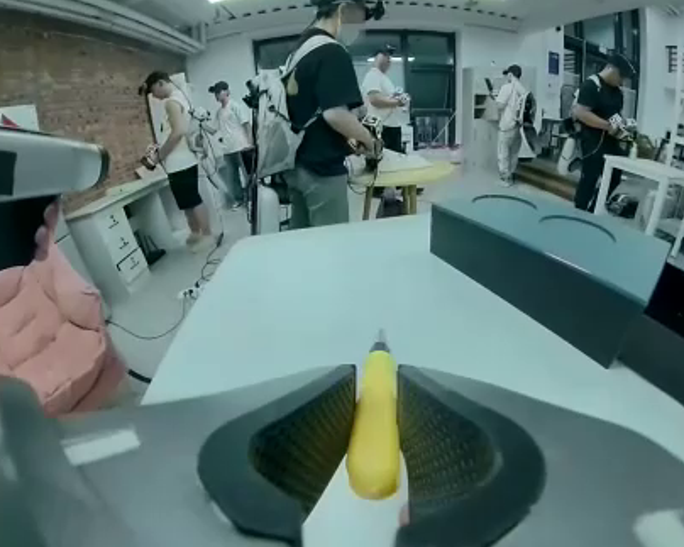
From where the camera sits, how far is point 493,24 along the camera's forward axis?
2799 millimetres

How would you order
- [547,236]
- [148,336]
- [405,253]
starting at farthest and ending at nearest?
1. [148,336]
2. [405,253]
3. [547,236]

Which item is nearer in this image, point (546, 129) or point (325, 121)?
point (325, 121)

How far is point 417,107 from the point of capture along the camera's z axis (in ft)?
13.337

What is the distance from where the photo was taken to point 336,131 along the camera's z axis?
89.6cm

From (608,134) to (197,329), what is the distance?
271.8cm

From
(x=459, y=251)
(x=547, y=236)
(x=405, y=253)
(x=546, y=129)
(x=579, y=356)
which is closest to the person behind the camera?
(x=579, y=356)

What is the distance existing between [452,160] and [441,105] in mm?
1242

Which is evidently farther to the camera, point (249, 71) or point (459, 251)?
point (249, 71)

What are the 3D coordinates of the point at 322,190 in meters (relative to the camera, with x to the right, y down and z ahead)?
(-0.084, -0.337, 1.015)

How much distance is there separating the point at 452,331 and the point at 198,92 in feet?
17.480

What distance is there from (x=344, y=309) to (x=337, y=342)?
1.80 inches

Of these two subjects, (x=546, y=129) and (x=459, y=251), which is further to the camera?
(x=546, y=129)

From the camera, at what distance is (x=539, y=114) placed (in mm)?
3557

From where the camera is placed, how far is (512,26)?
2.732 meters

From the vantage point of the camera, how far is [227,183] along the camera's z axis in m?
3.414

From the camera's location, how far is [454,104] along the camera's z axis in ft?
13.010

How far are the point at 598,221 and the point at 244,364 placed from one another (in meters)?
0.393

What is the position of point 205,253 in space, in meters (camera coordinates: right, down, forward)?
(-1.363, -0.182, 2.458)

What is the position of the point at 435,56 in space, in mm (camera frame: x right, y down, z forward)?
(1617, -3977, 3534)

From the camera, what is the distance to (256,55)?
350.8cm

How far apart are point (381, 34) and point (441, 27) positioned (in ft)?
3.520

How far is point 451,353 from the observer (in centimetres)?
19.5
